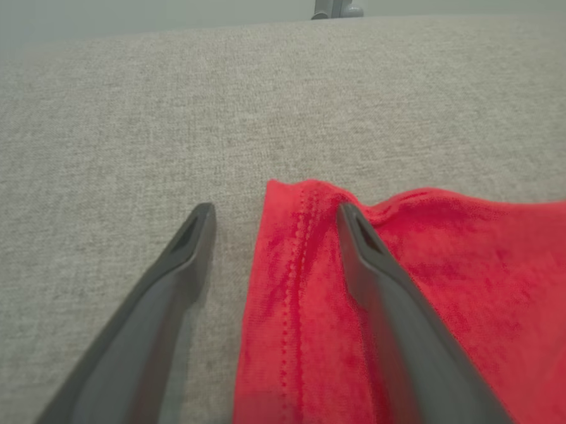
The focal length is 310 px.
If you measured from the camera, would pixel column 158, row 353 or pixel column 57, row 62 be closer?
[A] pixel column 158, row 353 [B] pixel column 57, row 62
[A]
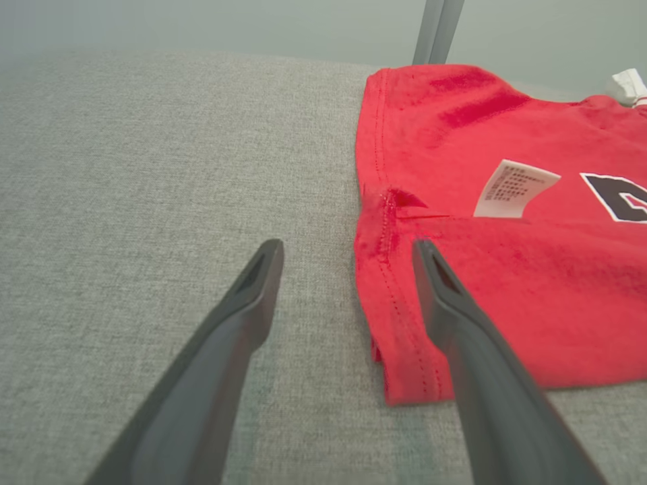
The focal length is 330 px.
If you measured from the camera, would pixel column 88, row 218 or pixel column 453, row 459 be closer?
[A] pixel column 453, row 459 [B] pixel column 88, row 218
[A]
